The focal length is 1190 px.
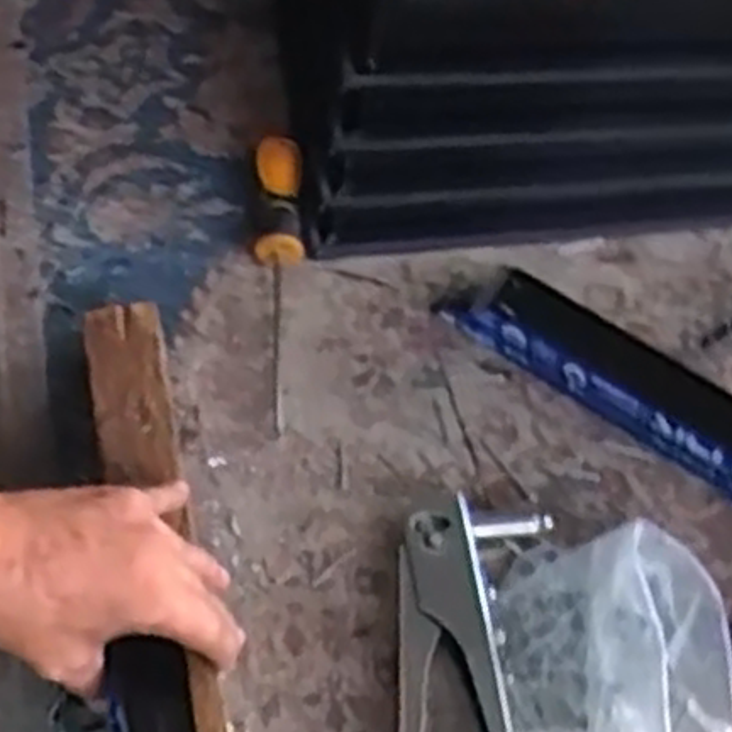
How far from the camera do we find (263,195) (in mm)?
819

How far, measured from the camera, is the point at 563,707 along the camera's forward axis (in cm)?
61.3

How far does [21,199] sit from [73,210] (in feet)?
0.122

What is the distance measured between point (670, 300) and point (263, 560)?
1.074 feet

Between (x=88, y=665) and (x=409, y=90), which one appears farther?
(x=409, y=90)

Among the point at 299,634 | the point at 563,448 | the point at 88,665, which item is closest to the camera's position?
the point at 88,665

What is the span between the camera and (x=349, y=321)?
2.583ft

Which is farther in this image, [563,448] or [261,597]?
[563,448]

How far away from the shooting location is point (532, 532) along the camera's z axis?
0.673 m

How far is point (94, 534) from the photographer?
52.0 cm

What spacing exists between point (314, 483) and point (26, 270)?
0.835 ft

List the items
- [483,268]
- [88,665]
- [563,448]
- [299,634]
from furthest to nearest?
[483,268] > [563,448] > [299,634] > [88,665]

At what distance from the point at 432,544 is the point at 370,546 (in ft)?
0.142

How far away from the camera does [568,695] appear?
2.038ft

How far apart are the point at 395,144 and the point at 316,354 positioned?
14.1 centimetres

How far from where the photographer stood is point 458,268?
0.813 meters

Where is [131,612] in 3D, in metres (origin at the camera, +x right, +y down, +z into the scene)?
(-0.104, 0.110, 0.520)

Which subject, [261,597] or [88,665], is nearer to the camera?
[88,665]

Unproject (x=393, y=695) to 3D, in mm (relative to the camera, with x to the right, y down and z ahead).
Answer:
(15, 176, 623)

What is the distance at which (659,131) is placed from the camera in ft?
2.573

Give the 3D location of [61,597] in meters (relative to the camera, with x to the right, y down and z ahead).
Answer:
(-0.132, 0.101, 0.511)

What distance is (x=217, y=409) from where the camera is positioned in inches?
29.03

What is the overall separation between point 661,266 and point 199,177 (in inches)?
12.83
